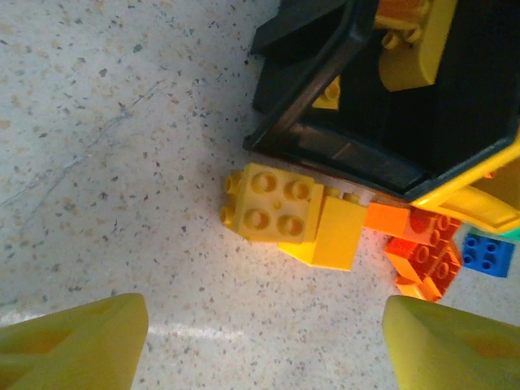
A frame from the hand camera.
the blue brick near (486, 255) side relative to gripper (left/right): Right
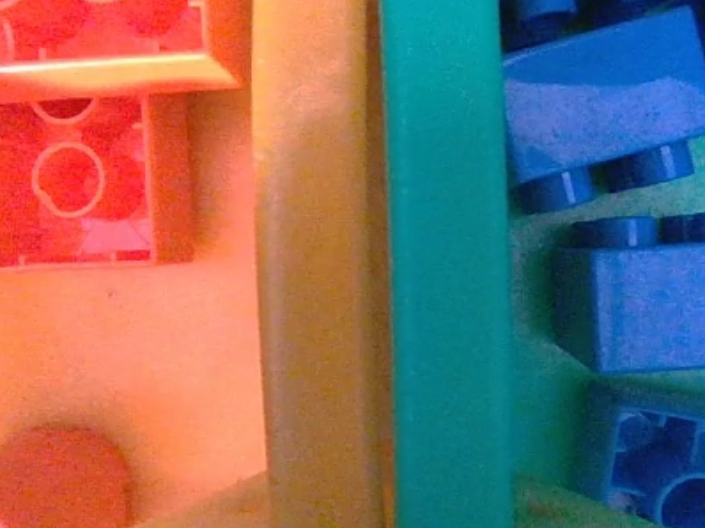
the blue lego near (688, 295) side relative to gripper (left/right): Right
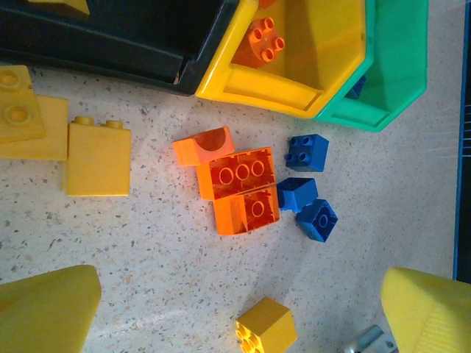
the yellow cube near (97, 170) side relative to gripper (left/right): Left
